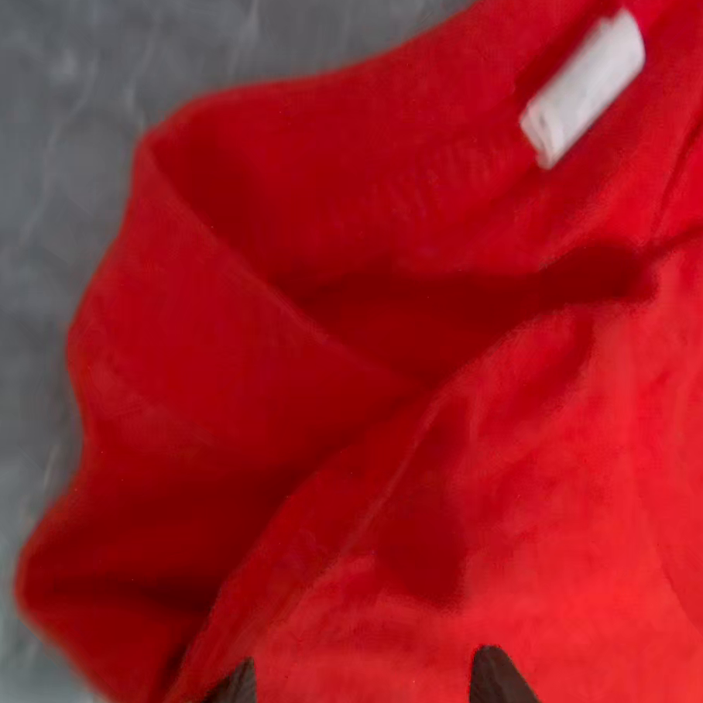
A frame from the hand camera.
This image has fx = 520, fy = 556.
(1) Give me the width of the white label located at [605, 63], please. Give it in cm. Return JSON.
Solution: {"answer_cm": 1.1}
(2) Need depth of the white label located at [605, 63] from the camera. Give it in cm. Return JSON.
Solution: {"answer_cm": 9.6}
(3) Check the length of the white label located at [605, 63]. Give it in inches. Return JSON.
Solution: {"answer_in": 1.2}
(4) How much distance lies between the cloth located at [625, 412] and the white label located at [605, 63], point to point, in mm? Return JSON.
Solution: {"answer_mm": 65}
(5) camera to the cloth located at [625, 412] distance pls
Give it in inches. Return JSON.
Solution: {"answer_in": 4.6}
